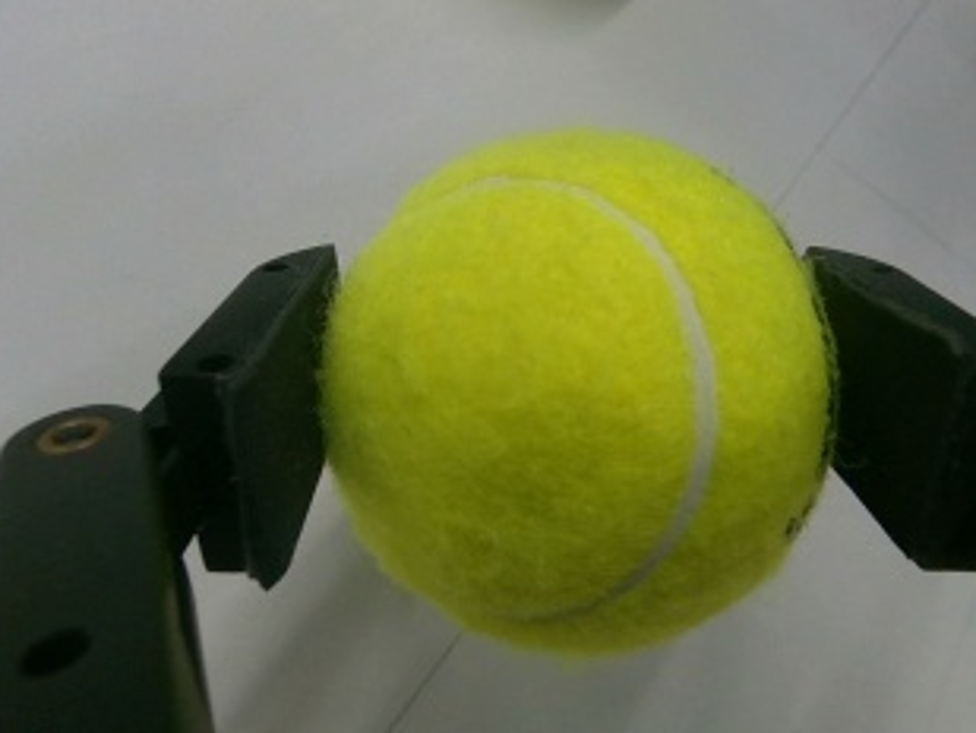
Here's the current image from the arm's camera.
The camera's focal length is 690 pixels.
Can I get the width of the tennis ball, in m?

0.067

Distance of the tennis ball from the lens, in m?

0.077

